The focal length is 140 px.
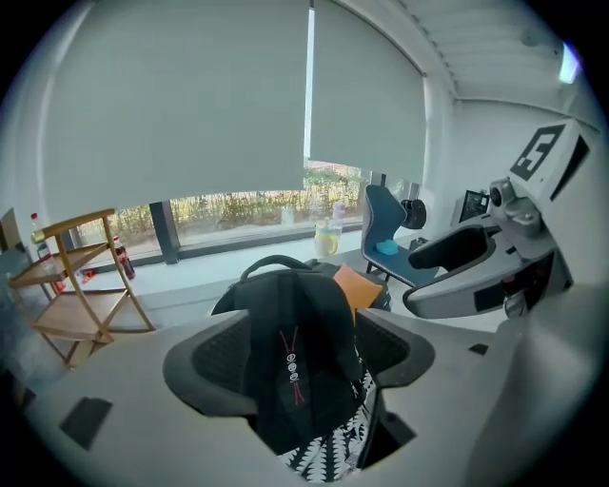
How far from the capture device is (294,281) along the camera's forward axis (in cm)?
28.6

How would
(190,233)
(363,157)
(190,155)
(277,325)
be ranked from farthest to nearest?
(363,157)
(190,233)
(190,155)
(277,325)

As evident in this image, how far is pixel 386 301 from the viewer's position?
2.037 ft

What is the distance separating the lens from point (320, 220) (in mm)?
1358

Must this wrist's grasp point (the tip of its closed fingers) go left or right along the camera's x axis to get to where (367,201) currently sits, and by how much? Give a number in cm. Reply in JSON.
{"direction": "right", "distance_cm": 34.8}

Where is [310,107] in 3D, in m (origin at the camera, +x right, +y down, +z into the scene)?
(0.009, -0.858, 0.745)

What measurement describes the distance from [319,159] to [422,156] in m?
1.840

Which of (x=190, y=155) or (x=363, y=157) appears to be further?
(x=363, y=157)

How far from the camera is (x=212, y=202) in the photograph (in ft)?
2.801

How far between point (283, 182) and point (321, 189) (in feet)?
1.562

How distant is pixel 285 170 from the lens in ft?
2.741

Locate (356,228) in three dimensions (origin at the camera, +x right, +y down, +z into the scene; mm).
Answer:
(509, -114, 1513)

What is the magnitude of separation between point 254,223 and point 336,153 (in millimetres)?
805

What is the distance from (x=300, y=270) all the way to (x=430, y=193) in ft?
8.236

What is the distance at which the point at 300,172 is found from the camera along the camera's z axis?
0.880 metres

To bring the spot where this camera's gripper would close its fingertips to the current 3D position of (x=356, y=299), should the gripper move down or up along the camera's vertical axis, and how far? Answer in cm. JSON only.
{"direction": "down", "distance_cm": 21.3}

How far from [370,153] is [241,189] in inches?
43.22

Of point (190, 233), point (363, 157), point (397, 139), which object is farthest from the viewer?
point (397, 139)

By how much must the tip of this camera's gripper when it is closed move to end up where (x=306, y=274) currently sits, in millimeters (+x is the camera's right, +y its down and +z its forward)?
(-13, 20, 184)

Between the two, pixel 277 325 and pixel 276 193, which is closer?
pixel 277 325

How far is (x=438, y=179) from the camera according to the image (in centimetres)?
162.6

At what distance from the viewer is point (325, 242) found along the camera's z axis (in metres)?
0.914

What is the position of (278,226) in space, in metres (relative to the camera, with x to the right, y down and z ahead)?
(-0.257, -0.104, 1.176)

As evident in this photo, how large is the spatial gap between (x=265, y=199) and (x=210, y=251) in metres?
0.539

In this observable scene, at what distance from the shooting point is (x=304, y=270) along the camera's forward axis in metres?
0.314

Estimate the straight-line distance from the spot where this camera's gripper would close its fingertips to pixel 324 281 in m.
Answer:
0.186
